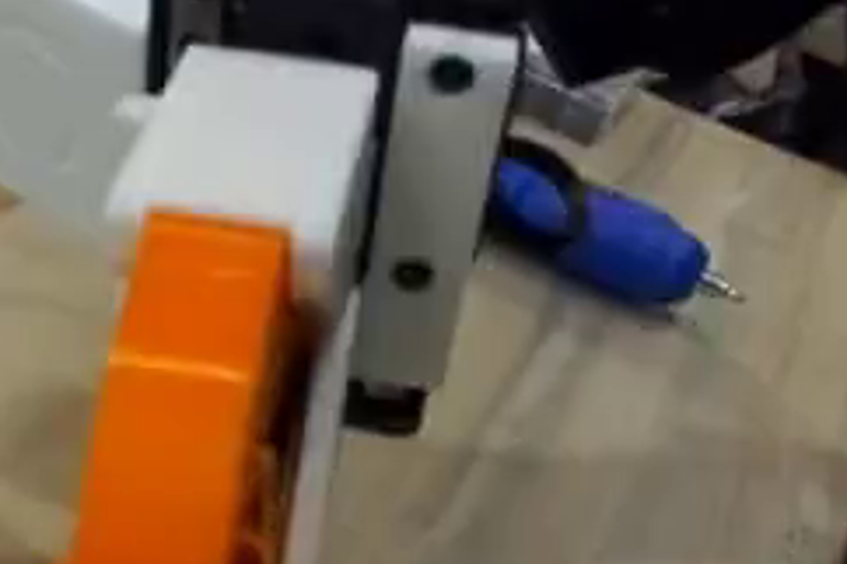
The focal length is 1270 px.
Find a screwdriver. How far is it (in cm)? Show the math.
Position in the image: (614, 243)
Opposite edges: (588, 282), (634, 199)
Apparent size = sqrt((634 - 588)^2 + (282 - 199)^2) = 95 px
True size: about 4.5 cm
Distance from the camera = focal length * true size / apparent size = 1270 * 4.5 / 95 = 60.2 cm
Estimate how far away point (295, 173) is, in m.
0.170
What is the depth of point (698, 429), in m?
0.560
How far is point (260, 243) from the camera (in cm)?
15.2
